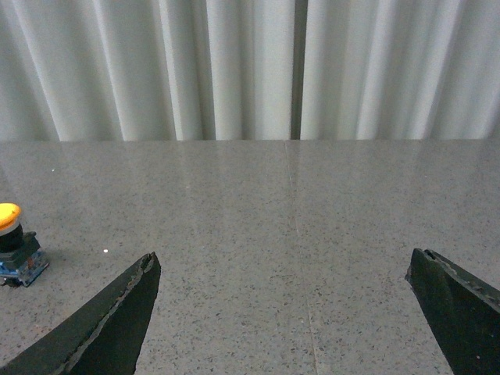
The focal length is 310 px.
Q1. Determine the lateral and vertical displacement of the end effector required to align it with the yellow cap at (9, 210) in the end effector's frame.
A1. Left by 9.2 in, down by 3.6 in.

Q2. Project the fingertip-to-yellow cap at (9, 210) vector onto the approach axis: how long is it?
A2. Roughly 6.5 in.

